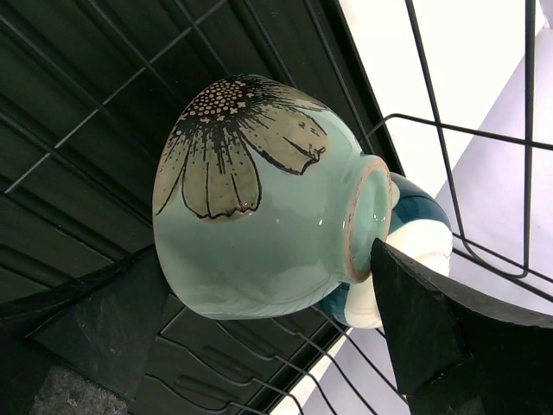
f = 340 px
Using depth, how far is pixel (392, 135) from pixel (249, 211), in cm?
23 cm
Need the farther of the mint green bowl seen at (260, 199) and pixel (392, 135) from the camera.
pixel (392, 135)
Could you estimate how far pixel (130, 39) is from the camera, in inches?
6 in
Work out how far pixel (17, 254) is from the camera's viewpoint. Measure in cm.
17 cm
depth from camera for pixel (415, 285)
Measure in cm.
10 cm
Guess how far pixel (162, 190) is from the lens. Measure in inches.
5 in
